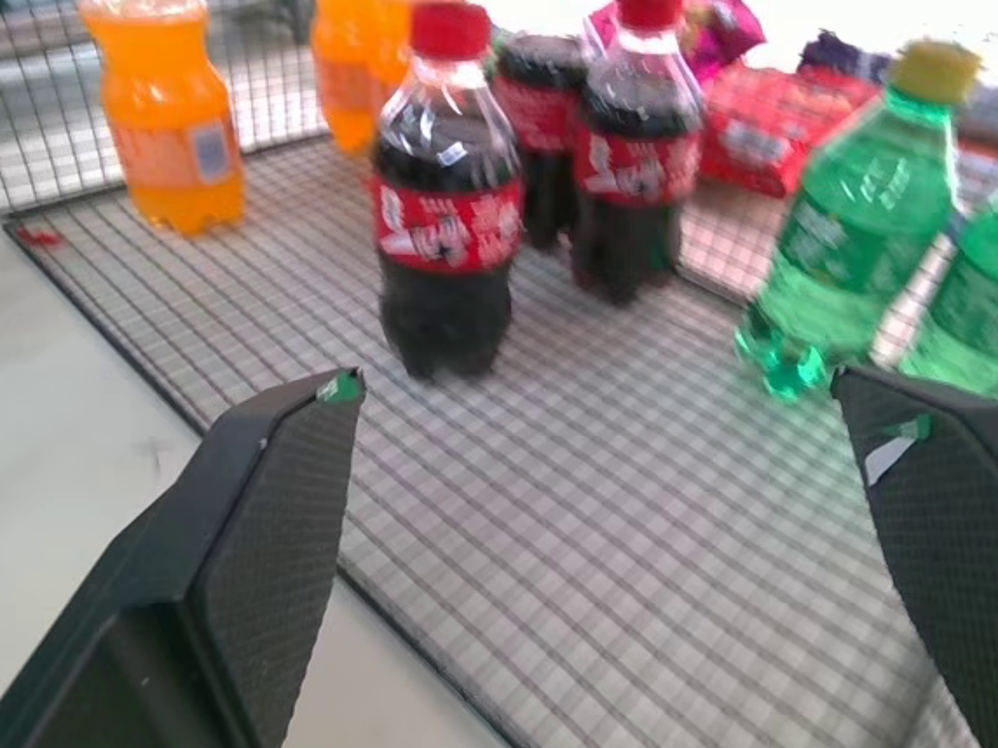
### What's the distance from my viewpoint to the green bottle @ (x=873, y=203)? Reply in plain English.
From the lens, the green bottle @ (x=873, y=203) is about 26.8 cm away.

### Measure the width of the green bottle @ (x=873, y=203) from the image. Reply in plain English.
The width across the green bottle @ (x=873, y=203) works out to 5.6 cm.

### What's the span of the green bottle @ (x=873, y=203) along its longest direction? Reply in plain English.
A ruler laid along the green bottle @ (x=873, y=203) would read about 15.7 cm.

